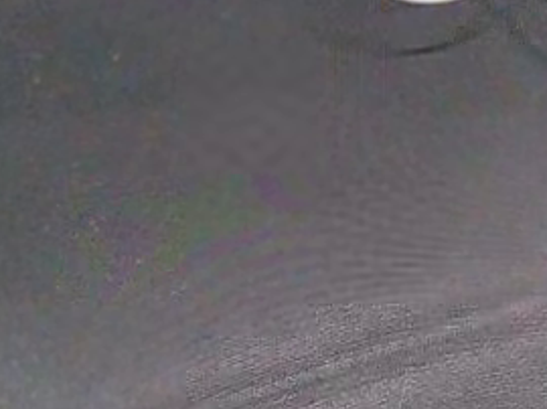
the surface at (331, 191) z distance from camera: 28.0 centimeters
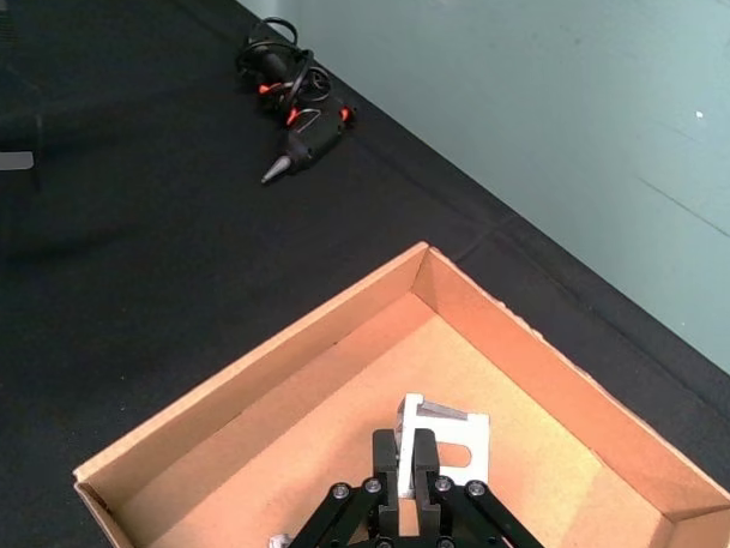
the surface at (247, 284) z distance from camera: 28.0 centimeters
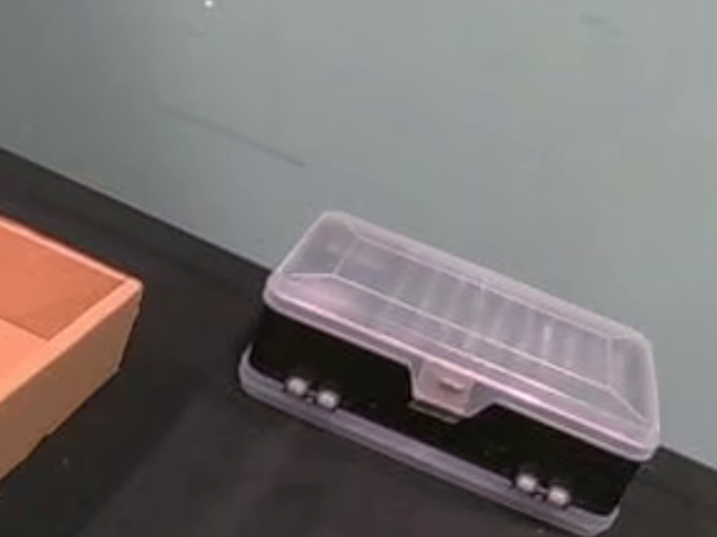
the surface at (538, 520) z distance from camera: 37.5 centimeters
